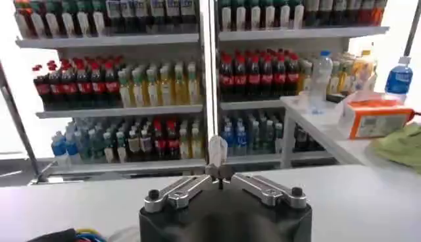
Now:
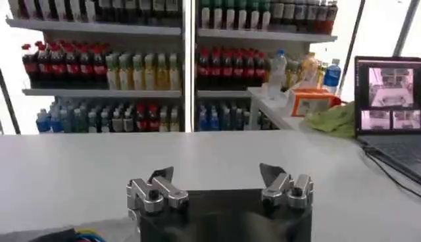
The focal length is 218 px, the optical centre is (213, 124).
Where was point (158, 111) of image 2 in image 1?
[177, 128]
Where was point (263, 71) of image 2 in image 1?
[297, 75]
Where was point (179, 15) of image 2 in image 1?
[196, 19]
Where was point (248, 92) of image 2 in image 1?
[281, 102]
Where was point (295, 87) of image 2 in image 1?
[350, 99]
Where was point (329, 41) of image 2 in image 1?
[378, 33]
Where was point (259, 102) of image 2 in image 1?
[299, 117]
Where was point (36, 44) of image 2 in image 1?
[48, 64]
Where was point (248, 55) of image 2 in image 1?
[278, 58]
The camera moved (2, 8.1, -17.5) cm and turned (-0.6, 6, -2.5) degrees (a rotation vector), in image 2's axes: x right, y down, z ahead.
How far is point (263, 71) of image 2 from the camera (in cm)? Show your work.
Same point in image 1: (297, 75)
Lens distortion: small
Corrected for the turn = (297, 75) rotated by (0.6, -6, 2.5) degrees = (274, 77)
Disparity in x = 274 − 263 = 11 px
Pixels from centre = 274 − 213 = 61 px
Depth = (focal length × move right − pixels from centre × move ahead) / disparity = (218 × 2 − 61 × (-17.5)) / 11 = (436 − (-1067.5)) / 11 = 1503.5 / 11 = 136.7 cm
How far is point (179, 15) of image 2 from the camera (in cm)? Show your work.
Same point in image 1: (196, 19)
Lens distortion: small
Corrected for the turn = (196, 19) rotated by (0.6, -6, 2.5) degrees = (177, 14)
Disparity in x = 177 − 179 = -2 px, too small to triangulate
Depth by eye ≈ 123.9 cm
